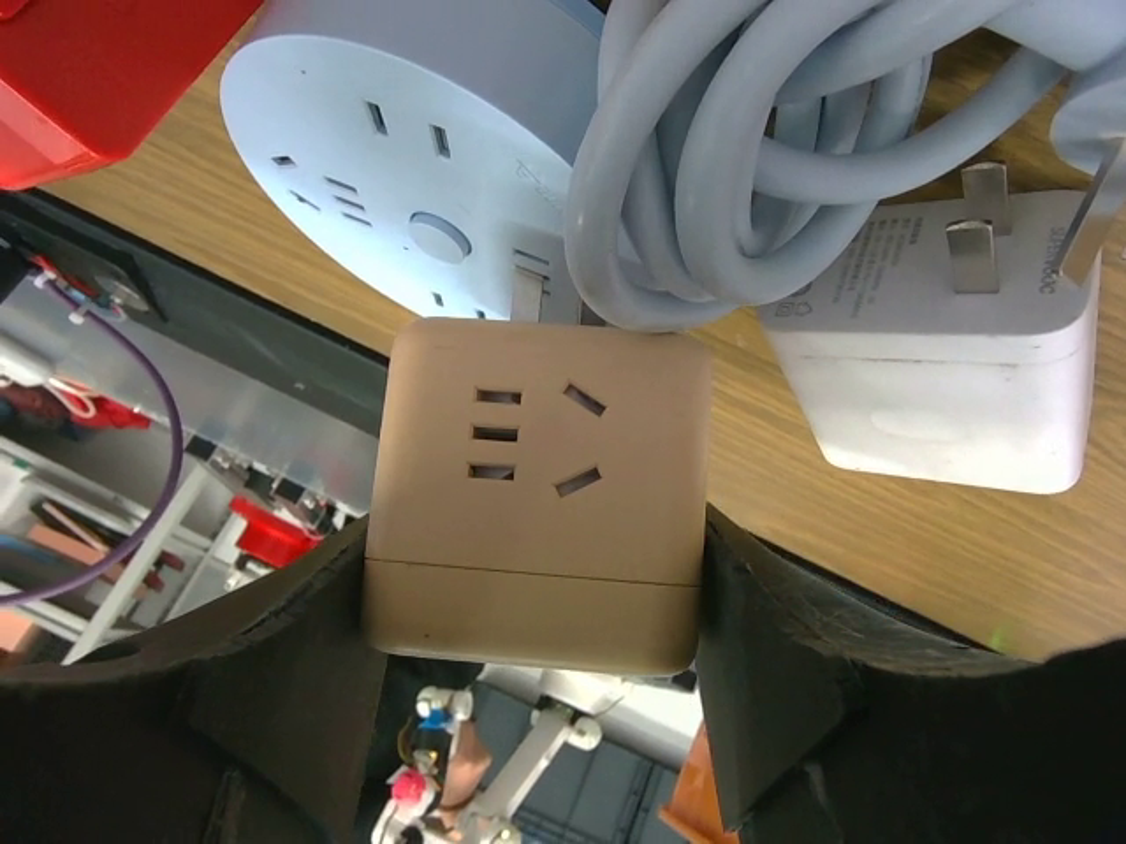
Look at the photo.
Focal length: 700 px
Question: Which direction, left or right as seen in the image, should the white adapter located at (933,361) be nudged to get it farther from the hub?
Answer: Right

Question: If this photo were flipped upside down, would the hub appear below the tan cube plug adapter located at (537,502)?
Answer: Yes

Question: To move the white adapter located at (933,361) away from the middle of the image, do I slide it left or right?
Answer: Right

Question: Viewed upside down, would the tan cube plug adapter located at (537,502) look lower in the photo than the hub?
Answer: No

